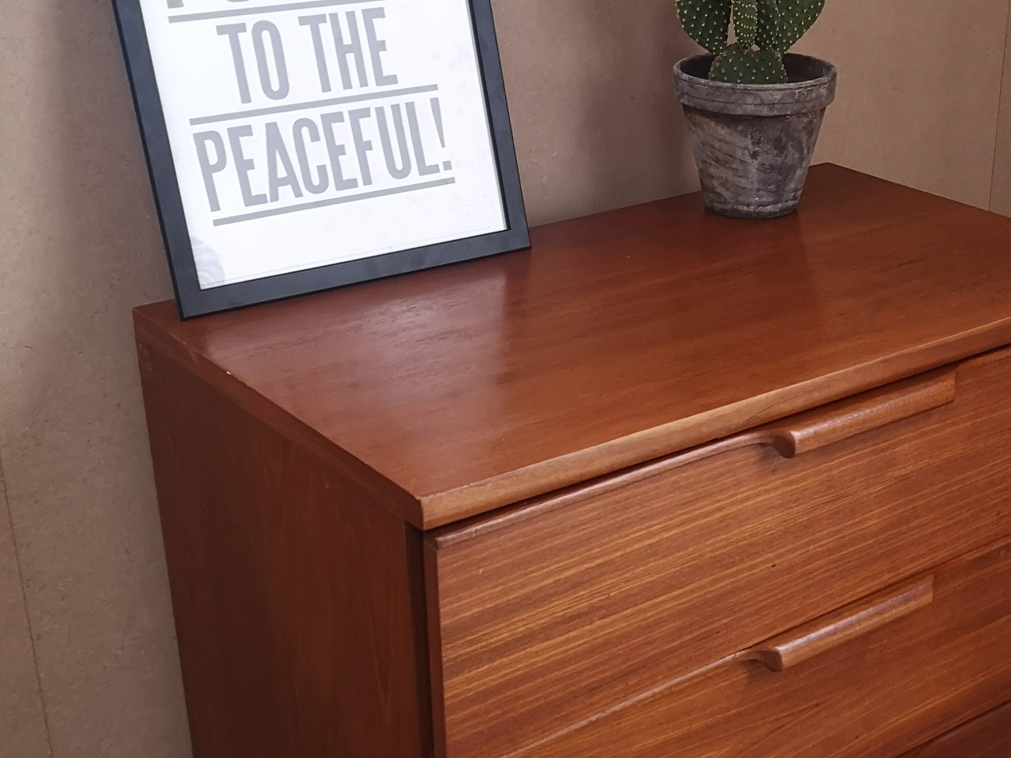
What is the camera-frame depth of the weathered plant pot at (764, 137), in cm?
146.5
